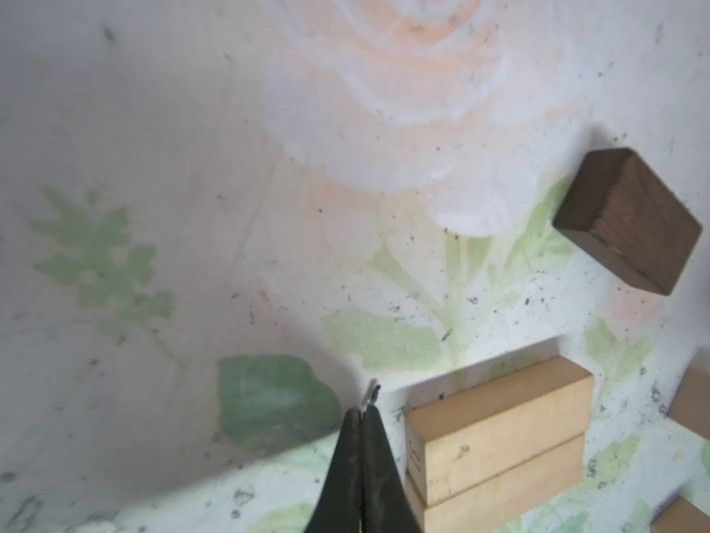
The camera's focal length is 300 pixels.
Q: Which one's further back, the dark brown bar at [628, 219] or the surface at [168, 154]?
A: dark brown bar at [628, 219]
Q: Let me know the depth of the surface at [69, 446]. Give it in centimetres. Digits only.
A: 8
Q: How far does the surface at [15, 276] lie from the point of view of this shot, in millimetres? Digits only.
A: 68
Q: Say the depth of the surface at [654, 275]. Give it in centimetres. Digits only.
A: 11
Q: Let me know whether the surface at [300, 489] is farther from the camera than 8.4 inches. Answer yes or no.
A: No
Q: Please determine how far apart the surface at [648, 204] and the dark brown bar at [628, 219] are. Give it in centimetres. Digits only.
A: 1
